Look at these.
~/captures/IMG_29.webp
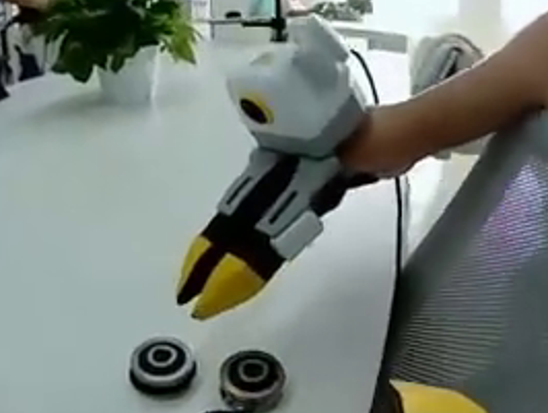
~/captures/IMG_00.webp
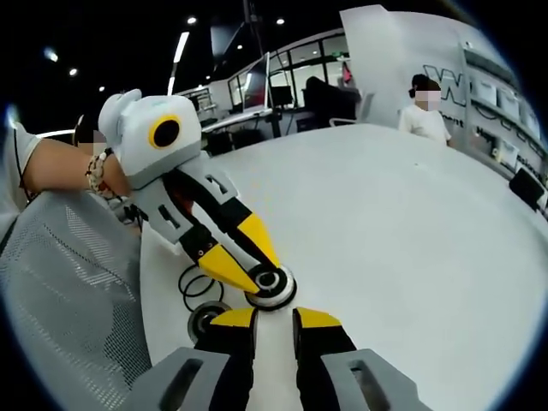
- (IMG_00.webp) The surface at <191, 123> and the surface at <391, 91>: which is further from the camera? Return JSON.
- {"estimate": "surface at <391, 91>"}
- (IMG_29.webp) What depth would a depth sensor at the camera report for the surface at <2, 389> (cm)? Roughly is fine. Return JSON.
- {"estimate_cm": 24}
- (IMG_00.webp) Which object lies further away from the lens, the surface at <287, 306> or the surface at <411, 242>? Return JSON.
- {"estimate": "surface at <411, 242>"}
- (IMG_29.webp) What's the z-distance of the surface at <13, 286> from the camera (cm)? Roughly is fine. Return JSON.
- {"estimate_cm": 34}
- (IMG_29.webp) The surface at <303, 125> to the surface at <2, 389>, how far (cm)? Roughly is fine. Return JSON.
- {"estimate_cm": 27}
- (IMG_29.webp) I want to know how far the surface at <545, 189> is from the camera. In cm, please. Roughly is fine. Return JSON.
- {"estimate_cm": 26}
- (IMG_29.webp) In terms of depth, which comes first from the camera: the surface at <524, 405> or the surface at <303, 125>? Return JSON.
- {"estimate": "surface at <524, 405>"}
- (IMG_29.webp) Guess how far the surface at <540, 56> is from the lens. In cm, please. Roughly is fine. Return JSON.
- {"estimate_cm": 28}
